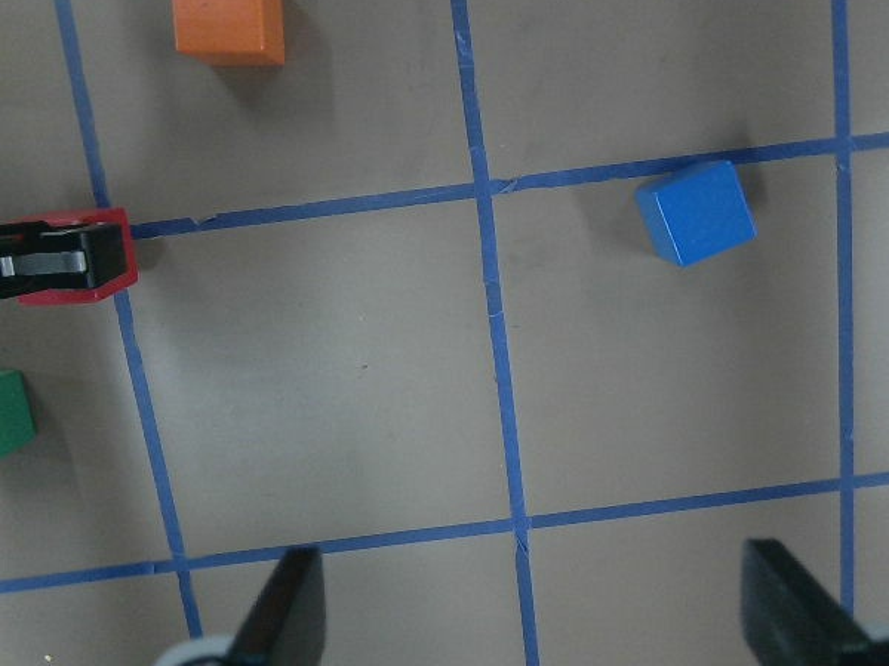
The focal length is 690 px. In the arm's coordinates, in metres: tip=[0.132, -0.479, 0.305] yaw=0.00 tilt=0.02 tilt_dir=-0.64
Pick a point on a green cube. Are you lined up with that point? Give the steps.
Green cube: pixel (18, 429)
Spot straight below the gripper: (487, 339)
Error right in the image ≈ -0.312 m
Error up in the image ≈ -0.050 m
Image right, in the arm's axes = (cos(yaw), sin(yaw)) = (cos(0.00), sin(0.00)) = (1.000, 0.000)
Image up, in the arm's axes = (-sin(yaw), cos(yaw)) = (0.000, 1.000)
Move = error right * image right + error up * image up = -0.312 * (1.000, 0.000) + (-0.050) * (0.000, 1.000) = (-0.312, -0.050) m
New position = tip + move = (0.132, -0.479) + (-0.312, -0.050) = (-0.180, -0.529) m
Distance to move = sqrt((-0.312)^2 + (-0.050)^2) = 0.316 m
Lined up (within 0.02 m)? 0.316 >= 0.02, so no
